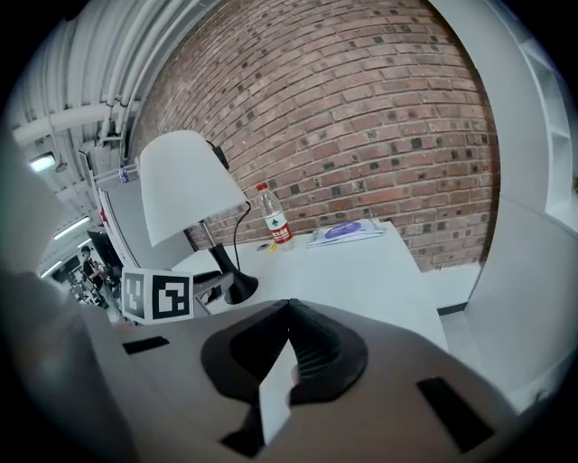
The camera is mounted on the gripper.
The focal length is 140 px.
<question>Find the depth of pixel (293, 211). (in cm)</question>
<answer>65.5 cm</answer>
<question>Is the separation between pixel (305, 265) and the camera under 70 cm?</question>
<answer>yes</answer>
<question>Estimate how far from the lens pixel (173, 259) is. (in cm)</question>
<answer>95.7 cm</answer>
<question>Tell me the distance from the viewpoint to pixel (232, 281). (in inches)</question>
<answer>10.9 in</answer>
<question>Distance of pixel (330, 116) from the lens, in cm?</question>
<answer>41.3 cm</answer>
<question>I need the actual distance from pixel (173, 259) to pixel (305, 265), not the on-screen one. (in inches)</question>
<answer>47.8 in</answer>
